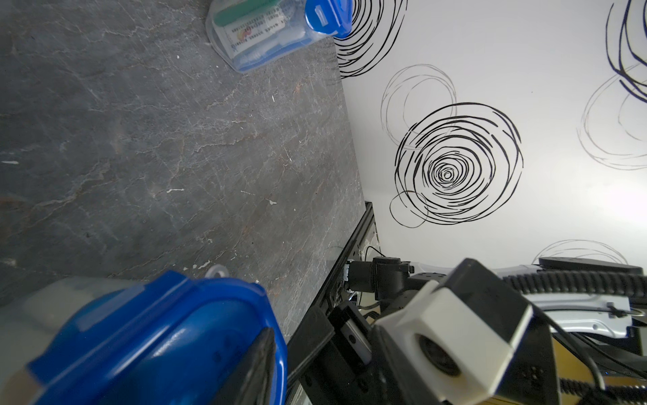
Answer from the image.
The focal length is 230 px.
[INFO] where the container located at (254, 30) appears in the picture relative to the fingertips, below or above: above
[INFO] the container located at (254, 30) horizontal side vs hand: left
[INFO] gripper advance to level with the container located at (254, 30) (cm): 22.1
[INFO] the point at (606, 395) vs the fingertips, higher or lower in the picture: lower
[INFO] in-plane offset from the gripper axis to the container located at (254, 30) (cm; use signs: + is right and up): [-6.8, 13.4]
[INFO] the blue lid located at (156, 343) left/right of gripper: left
